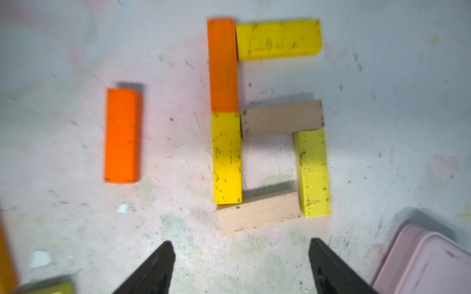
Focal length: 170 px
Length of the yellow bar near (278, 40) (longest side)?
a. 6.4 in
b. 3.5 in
b. 3.5 in
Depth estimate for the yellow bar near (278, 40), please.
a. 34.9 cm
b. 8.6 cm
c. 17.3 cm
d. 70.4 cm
c. 17.3 cm
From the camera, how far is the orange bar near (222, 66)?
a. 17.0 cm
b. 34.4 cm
a. 17.0 cm
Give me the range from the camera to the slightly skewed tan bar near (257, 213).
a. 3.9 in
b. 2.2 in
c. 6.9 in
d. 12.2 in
c. 6.9 in
